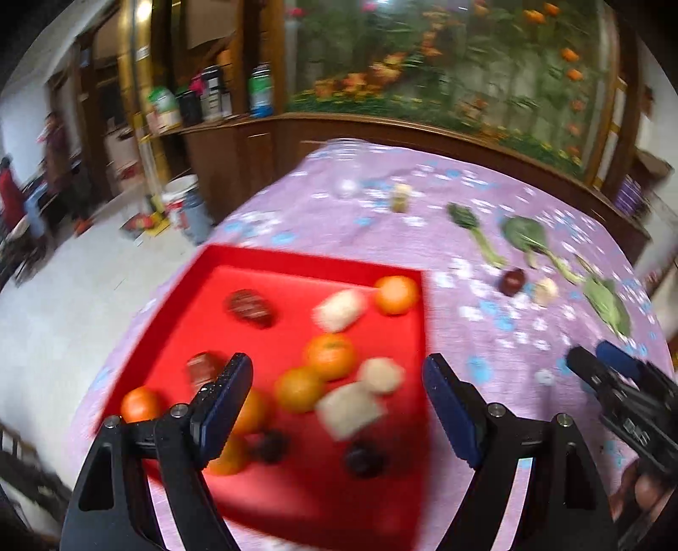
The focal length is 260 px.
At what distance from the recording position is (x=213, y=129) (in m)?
1.148

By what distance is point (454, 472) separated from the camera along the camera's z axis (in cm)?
14.0

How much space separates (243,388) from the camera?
0.096 m

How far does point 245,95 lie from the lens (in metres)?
1.128

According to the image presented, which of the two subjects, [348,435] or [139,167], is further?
[139,167]

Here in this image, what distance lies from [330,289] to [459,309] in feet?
0.445

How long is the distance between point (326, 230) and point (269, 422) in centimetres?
24.7

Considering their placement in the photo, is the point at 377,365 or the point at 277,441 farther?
the point at 377,365

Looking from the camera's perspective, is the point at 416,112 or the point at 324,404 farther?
the point at 416,112

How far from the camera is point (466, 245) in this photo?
1.089 ft

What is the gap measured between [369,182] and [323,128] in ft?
3.154

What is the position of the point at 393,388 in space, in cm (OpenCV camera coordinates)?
(4.0, 7.5, 17.7)

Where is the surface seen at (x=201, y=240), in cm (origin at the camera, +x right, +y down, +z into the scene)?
(-89.9, -29.8, 151.9)

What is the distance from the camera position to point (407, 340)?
224 millimetres

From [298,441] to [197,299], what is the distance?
0.585 ft

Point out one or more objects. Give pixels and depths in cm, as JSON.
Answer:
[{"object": "bottles", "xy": [258, 92], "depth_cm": 107.0}]

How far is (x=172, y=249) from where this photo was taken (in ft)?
4.955

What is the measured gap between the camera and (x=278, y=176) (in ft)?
4.772
